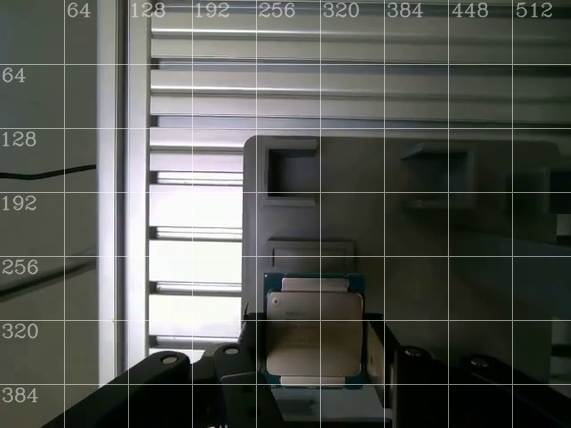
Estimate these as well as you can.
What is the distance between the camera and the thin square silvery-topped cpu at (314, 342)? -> 15.4 cm.
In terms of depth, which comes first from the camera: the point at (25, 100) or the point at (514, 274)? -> The point at (514, 274).
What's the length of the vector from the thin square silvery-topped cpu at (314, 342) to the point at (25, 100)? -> 130.1 cm.
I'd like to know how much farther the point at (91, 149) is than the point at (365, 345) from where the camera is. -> 92.9 cm.
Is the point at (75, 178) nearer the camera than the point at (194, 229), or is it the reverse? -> The point at (194, 229).
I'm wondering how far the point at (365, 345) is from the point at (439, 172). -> 14.1 cm.
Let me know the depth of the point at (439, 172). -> 23.9 cm.
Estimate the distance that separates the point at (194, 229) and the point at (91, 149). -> 101.3 cm.
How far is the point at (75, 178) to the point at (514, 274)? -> 120.5 cm.
